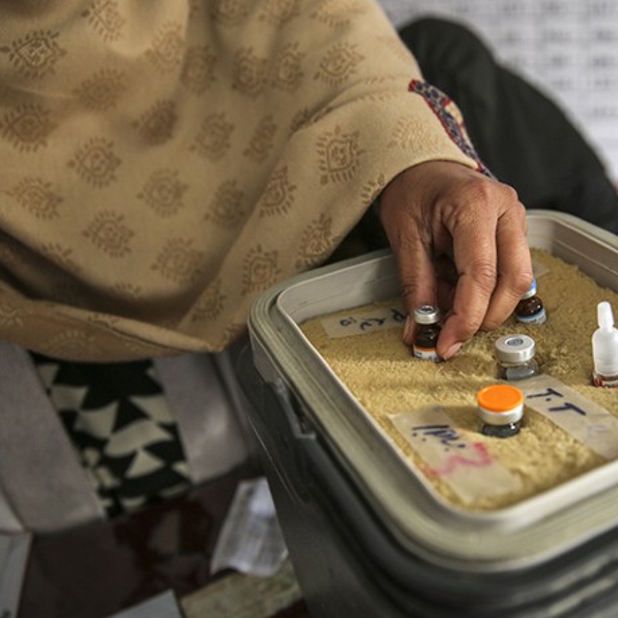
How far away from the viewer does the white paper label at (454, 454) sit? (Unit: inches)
The depth is 19.8 in.
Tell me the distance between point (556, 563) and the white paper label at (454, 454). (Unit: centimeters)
That's roughly 9.3 cm.
